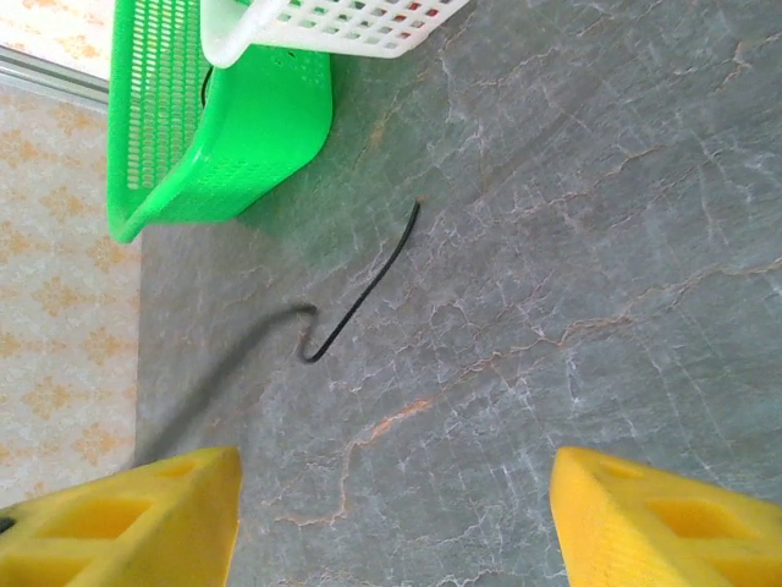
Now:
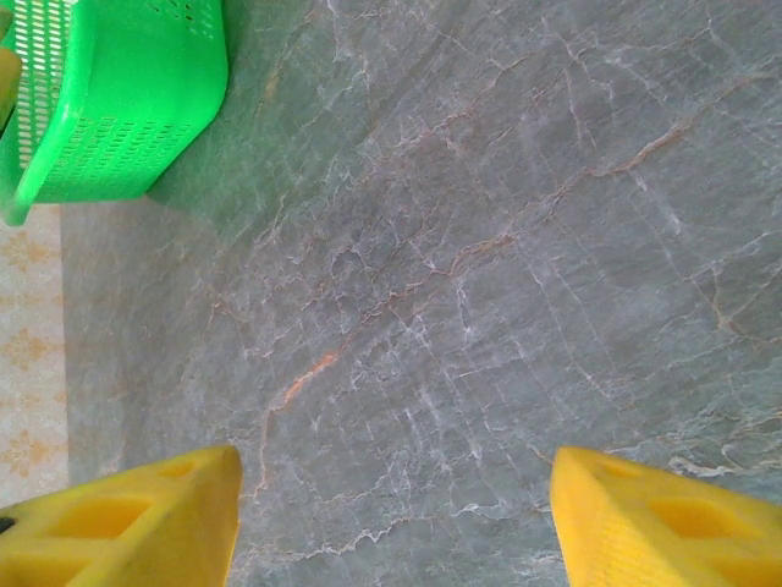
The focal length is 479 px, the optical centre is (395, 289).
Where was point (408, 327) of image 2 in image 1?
[511, 387]
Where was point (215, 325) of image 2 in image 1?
[301, 353]
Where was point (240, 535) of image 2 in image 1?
[311, 557]
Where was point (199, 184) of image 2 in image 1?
[293, 216]
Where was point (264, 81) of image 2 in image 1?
[369, 129]
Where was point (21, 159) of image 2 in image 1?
[128, 180]
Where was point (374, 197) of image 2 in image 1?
[482, 257]
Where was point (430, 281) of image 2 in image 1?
[537, 348]
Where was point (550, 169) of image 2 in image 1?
[676, 260]
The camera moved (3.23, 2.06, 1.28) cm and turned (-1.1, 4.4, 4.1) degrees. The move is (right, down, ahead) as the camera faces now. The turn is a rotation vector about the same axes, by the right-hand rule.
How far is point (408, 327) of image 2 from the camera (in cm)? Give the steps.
In image 1: (511, 387)
Lens distortion: small
Corrected for the turn = (511, 387) rotated by (1.1, -4.4, -4.1) degrees = (479, 369)
Shift in x = 479 - 408 = 71 px
Pixels from centre = 479 - 395 = 84 px
Depth = (focal length * move right - pixels from centre * move ahead) / shift = (479 * 3.23 - 84 * 1.28) / 71 = (1547.17 - 107.52) / 71 = 1439.65 / 71 = 20.3 cm
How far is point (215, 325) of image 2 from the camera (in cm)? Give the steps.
In image 1: (301, 353)
Lens distortion: small
Corrected for the turn = (301, 353) rotated by (1.1, -4.4, -4.1) degrees = (267, 353)
Shift in x = 267 - 215 = 52 px
Pixels from centre = 267 - 395 = -128 px
Depth = (focal length * move right - pixels from centre * move ahead) / shift = (479 * 3.23 - (-128) * 1.28) / 52 = (1547.17 - (-163.84)) / 52 = 1711.01 / 52 = 32.9 cm
